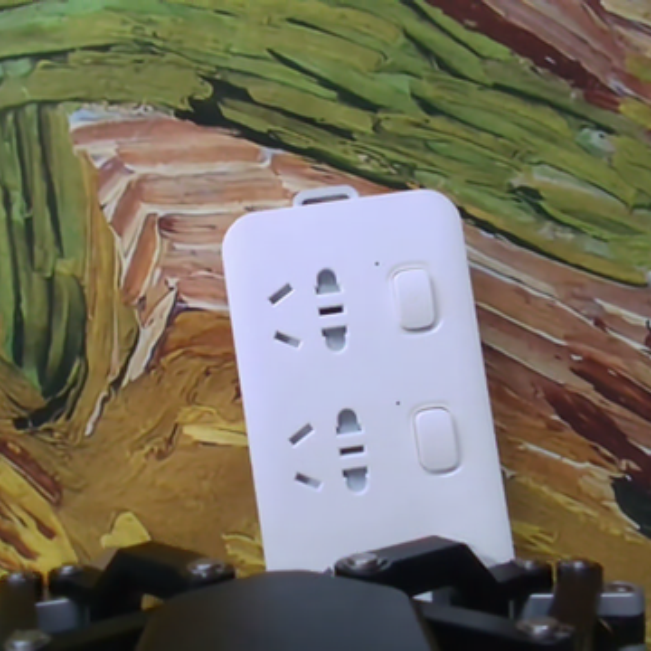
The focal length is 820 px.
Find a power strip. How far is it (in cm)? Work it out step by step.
Location: (348, 270)
Edges: (242, 400), (482, 365)
Apparent size = sqrt((482 - 242)^2 + (400 - 365)^2) = 243 px
True size: about 7.1 cm
Depth = focal length * true size / apparent size = 820 * 7.1 / 243 = 24.0 cm
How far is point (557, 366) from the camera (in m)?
0.27
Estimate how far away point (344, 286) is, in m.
0.24
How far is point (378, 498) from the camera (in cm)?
23.5
